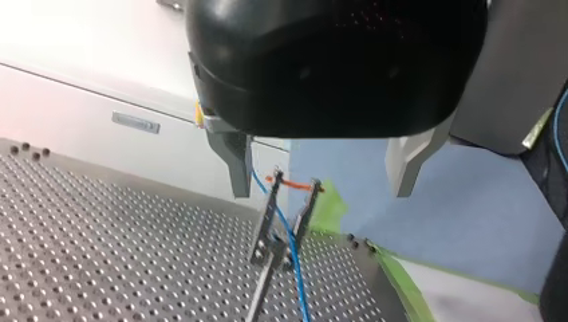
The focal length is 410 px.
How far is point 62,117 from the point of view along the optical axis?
3.348ft

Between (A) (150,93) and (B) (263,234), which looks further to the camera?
(A) (150,93)

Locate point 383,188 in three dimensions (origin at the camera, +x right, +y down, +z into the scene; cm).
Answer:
(23.2, 3.6, 99.4)

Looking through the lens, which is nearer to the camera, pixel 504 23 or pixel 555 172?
pixel 555 172

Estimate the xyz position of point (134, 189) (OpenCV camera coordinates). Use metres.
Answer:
(-0.223, 0.023, 0.592)

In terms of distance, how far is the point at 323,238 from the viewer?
0.653 m

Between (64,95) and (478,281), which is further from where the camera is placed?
(64,95)

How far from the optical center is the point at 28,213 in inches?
17.14

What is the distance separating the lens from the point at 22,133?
100.2 cm

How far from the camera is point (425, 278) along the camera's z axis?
63.5cm

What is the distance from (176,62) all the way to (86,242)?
0.822 metres

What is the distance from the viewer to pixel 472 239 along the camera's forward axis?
2.941 ft

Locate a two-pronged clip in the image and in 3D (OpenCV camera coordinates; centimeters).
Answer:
(269,218), at (-1.2, 2.8, 25.7)

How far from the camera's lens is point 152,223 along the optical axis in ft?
1.664

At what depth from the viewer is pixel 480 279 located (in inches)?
28.91

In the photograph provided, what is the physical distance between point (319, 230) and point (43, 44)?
0.908 metres

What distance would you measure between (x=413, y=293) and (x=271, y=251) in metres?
0.368

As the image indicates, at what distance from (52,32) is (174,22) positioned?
31.5 centimetres

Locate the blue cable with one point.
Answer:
(291, 235)
